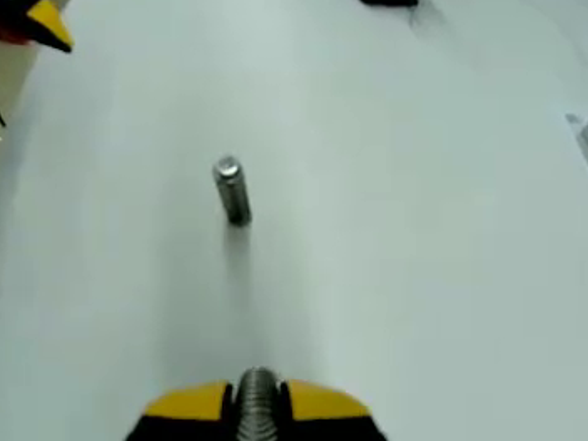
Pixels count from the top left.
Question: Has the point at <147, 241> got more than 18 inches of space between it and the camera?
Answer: no

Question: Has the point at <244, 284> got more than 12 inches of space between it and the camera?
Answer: no

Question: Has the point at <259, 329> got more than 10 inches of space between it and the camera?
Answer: no

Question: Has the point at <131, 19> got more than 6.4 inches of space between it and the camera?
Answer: yes

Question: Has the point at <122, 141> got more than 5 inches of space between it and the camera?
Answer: yes

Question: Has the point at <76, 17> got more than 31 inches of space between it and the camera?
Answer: no

